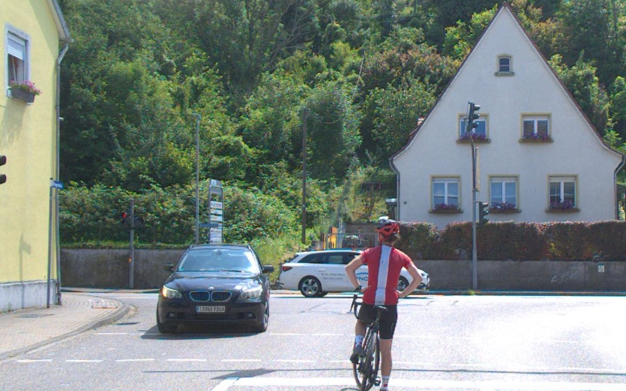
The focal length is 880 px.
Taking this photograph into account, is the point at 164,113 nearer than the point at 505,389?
No

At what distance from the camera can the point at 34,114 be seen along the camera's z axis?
20.4 metres

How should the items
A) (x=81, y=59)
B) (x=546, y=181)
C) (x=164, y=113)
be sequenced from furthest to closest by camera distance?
(x=81, y=59) > (x=164, y=113) > (x=546, y=181)

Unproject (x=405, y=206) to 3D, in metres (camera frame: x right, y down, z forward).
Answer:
(4.11, 0.48, 38.95)

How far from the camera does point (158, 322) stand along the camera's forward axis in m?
17.3

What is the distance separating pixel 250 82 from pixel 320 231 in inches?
1101

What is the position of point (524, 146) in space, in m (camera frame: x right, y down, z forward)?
(9.34, -2.09, 38.36)

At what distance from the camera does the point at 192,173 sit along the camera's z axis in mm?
41194

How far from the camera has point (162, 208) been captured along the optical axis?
124 ft

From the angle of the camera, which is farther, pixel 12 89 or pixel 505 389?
pixel 12 89

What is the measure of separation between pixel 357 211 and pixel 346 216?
2697mm

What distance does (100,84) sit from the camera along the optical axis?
155ft

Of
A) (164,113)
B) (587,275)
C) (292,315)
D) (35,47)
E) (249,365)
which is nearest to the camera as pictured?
(249,365)

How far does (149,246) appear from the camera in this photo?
35777 millimetres

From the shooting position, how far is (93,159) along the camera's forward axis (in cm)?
4746

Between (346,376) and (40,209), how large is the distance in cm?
1265

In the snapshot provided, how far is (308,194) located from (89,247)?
18.9 meters

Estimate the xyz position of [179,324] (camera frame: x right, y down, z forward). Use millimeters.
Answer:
(-2301, 2138, 15367)

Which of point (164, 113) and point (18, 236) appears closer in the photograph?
point (18, 236)

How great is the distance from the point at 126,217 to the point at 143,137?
315 inches

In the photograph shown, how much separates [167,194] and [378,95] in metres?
33.9

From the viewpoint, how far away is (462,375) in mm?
10025

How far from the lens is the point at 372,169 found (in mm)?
64811
